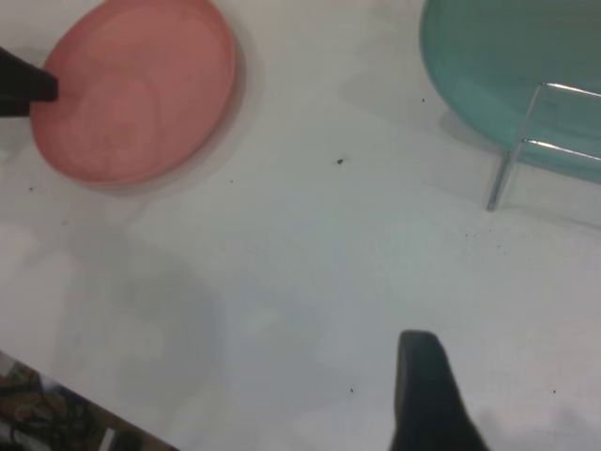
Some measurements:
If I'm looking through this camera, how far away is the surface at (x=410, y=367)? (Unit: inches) 4.2
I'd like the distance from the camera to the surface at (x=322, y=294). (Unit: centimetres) 40.9
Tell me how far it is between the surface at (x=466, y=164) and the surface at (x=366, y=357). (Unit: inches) 6.0
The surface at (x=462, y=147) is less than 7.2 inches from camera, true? Nope
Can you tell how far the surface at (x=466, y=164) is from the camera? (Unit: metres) 0.408
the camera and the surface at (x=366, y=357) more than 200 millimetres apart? Yep
